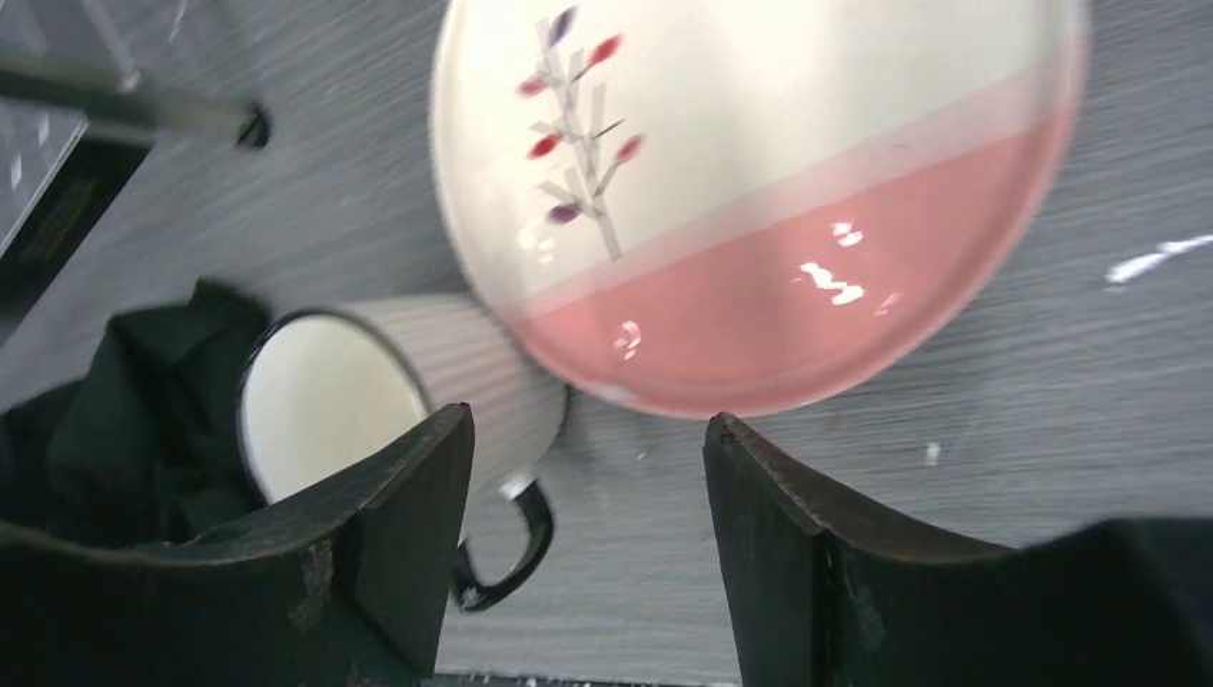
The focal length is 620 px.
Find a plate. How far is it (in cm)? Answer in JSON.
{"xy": [743, 175], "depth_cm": 20.3}
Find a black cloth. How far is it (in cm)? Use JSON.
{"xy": [119, 447], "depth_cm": 32.4}
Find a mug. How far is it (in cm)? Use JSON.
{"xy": [359, 365], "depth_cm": 19.6}
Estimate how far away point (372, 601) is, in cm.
8.6
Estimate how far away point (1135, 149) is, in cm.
18.4
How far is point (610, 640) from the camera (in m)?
0.286
